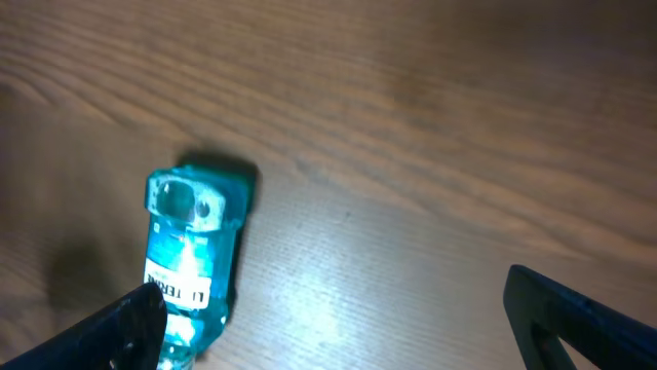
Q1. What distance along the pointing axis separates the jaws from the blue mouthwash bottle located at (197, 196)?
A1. Approx. 0.136 m

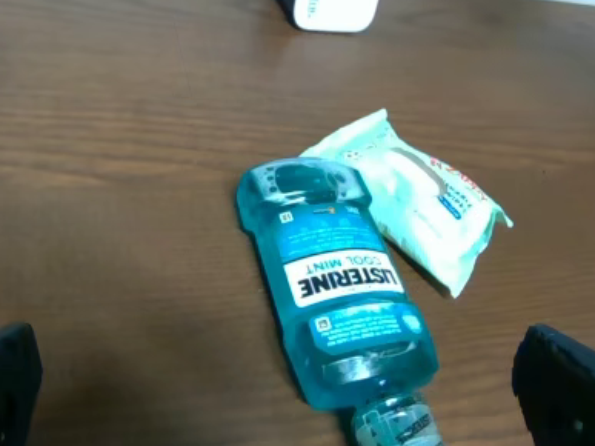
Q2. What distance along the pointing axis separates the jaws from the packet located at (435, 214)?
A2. Approx. 0.178 m

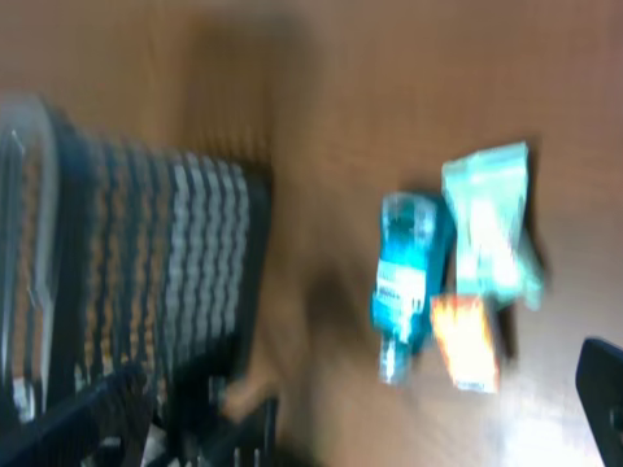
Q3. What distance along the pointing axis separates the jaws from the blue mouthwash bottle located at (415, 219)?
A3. Approx. 0.299 m

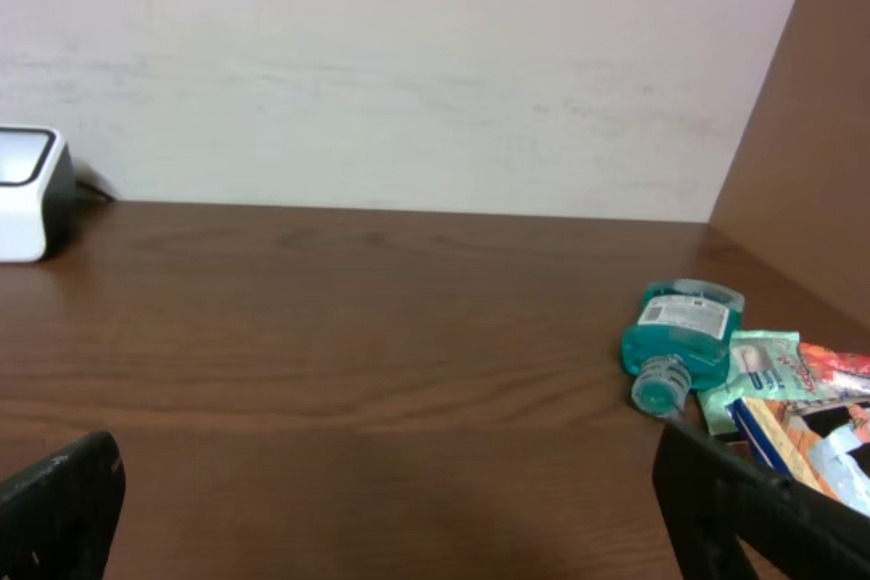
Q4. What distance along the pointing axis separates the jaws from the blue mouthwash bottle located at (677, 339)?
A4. Approx. 0.263 m

